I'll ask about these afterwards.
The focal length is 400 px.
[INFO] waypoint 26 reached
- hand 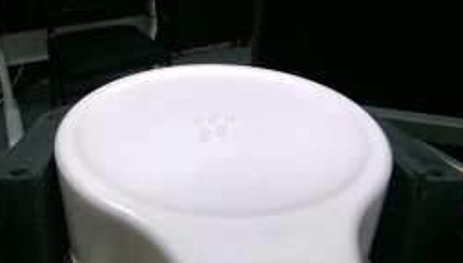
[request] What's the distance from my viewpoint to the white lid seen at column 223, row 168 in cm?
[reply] Roughly 7.1cm.
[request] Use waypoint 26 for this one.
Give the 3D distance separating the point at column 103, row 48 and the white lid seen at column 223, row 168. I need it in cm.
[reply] Roughly 157.7cm.
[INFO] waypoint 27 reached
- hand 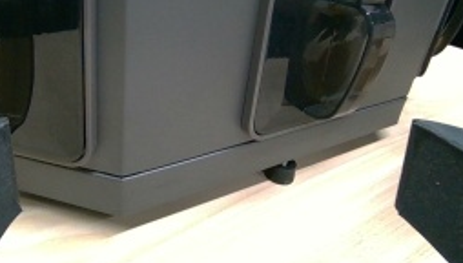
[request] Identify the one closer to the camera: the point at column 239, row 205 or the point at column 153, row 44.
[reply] The point at column 153, row 44.
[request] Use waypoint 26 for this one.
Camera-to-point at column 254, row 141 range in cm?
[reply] Roughly 7.9cm.
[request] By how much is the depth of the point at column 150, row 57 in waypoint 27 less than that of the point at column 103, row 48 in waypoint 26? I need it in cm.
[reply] 139.1cm.
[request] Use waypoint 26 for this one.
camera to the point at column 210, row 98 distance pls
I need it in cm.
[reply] Roughly 9.1cm.
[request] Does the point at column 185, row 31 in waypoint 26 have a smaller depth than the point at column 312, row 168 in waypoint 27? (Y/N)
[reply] N.
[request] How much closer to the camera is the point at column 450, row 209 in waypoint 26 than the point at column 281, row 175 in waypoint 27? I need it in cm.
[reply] 13.6cm.
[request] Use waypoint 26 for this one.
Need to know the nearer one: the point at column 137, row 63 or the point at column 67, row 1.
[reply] The point at column 67, row 1.
